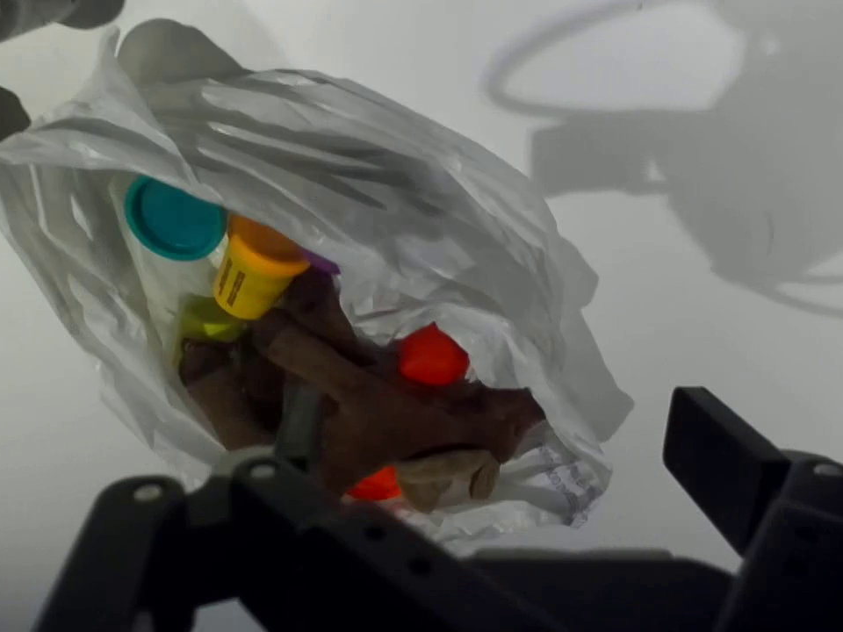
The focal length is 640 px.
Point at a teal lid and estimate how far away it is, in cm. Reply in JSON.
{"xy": [176, 222], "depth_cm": 32.8}
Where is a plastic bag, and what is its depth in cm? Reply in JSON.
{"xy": [281, 143], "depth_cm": 34.6}
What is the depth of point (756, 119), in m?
0.325
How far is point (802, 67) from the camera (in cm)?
30.9
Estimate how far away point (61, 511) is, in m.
0.576
